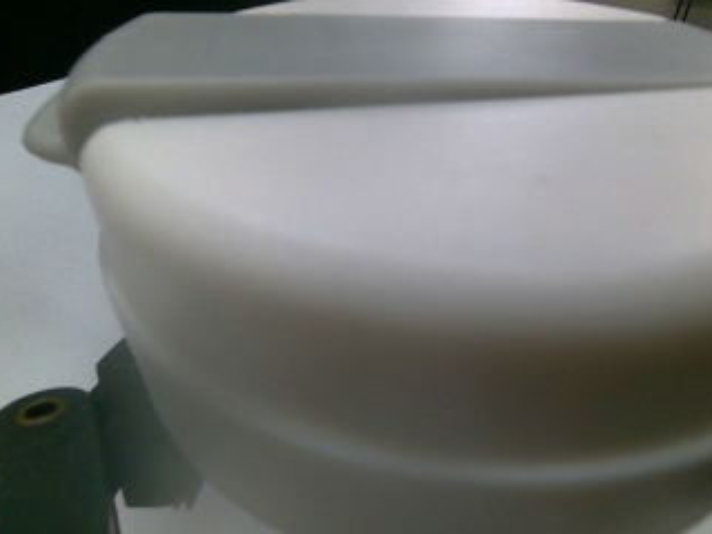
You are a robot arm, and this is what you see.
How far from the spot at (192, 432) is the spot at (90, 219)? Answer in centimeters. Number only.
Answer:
20.1
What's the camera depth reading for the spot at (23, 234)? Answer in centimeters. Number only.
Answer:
22.7
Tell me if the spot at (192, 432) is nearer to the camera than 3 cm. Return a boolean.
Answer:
false
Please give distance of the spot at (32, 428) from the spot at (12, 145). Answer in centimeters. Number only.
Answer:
30.1
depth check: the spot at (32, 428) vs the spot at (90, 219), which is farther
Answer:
spot at (90, 219)
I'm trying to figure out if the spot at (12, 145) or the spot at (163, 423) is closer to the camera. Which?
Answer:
spot at (163, 423)
